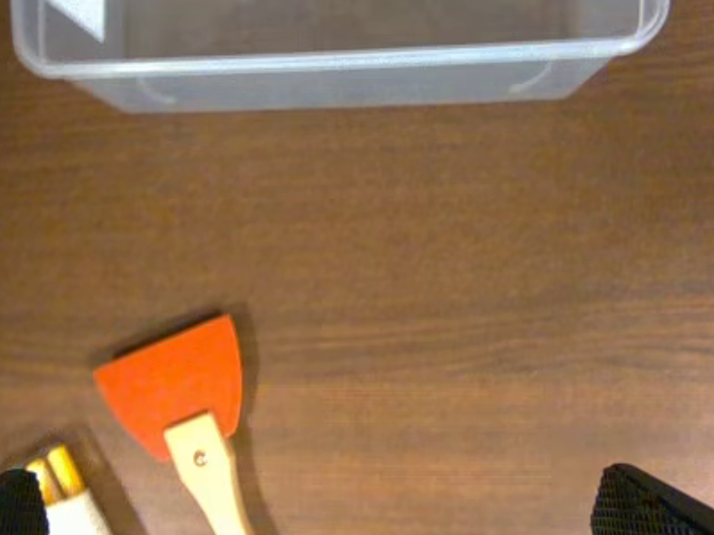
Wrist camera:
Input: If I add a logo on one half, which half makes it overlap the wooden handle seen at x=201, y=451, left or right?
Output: left
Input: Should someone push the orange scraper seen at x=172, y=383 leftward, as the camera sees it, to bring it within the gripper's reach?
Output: no
